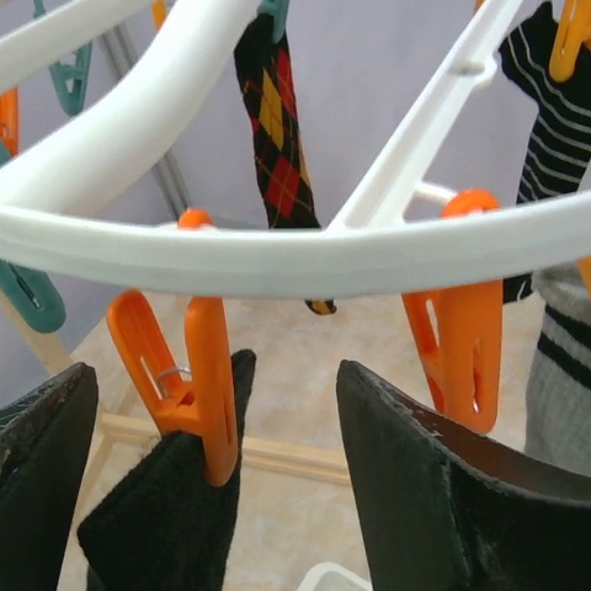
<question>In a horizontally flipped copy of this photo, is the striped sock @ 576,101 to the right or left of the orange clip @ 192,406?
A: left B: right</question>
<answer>A</answer>
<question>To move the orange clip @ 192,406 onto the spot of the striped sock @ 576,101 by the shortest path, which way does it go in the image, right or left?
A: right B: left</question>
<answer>A</answer>
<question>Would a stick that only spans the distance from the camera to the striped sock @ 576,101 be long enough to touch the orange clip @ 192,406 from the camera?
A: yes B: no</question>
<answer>A</answer>
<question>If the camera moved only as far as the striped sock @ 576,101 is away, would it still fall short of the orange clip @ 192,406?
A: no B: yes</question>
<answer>A</answer>
